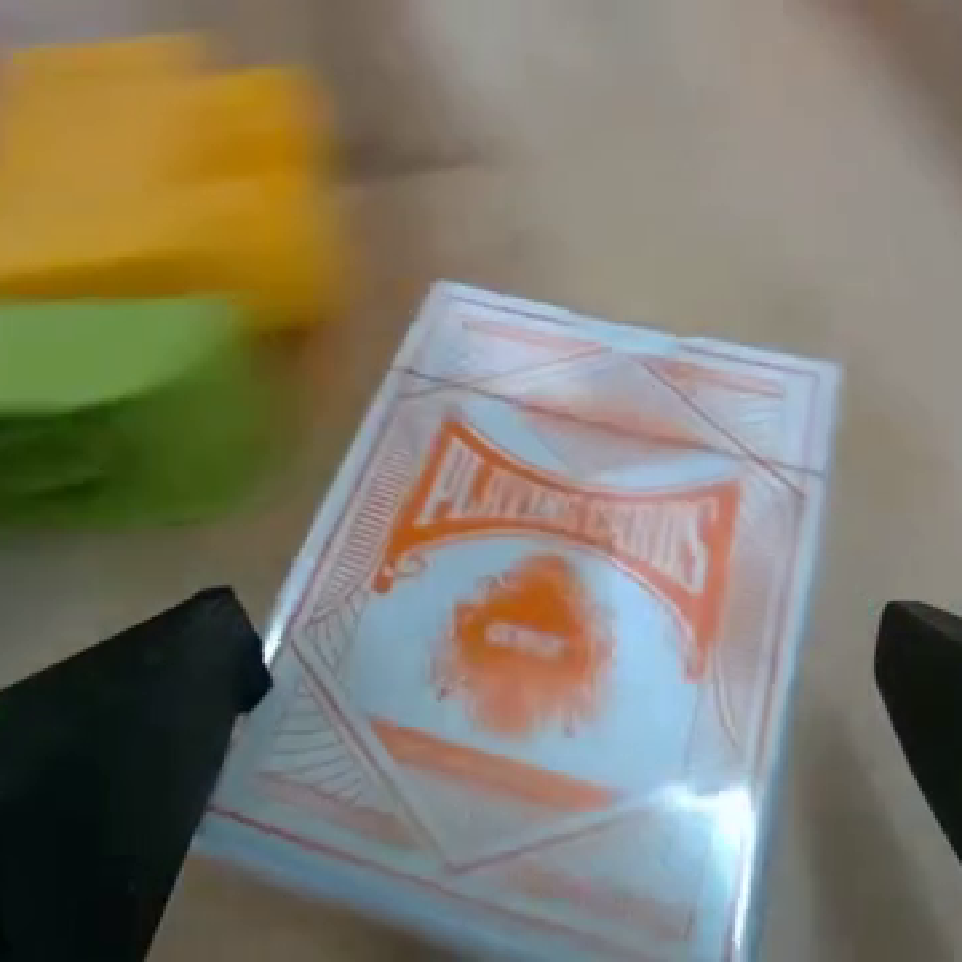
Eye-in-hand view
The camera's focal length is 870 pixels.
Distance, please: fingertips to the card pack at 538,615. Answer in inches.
0.2 inches.
